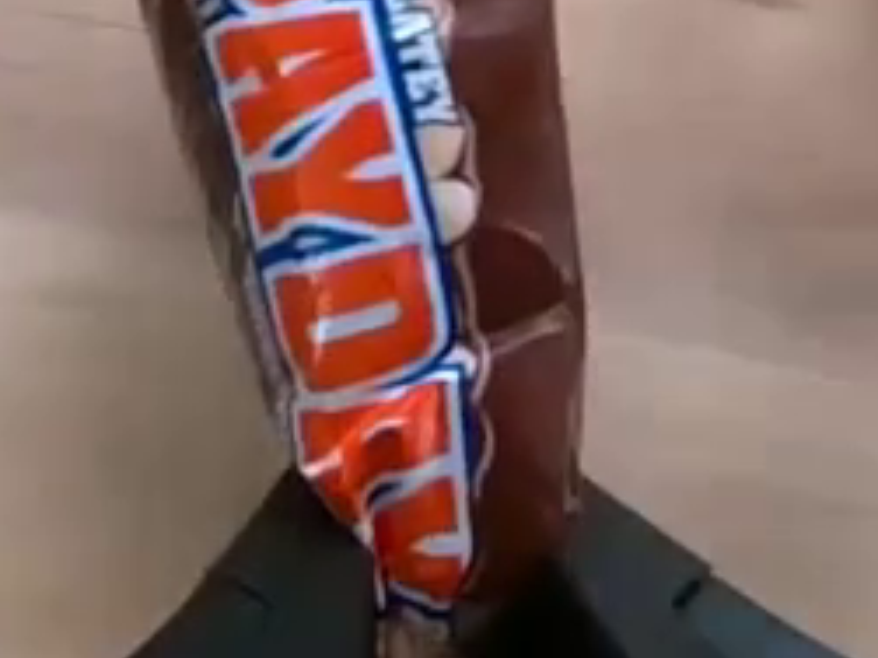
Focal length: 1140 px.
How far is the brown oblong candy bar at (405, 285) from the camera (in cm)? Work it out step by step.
True span ≈ 2.4 cm
Edge pixels: (244, 327), (576, 242)
Span in the image = sqrt((576 - 244)^2 + (327 - 242)^2) = 343 px
Depth = focal length * true span / span in the image = 1140 * 2.4 / 343 = 8.0 cm
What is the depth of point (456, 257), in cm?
7.7
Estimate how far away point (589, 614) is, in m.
0.069
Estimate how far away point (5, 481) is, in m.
0.130
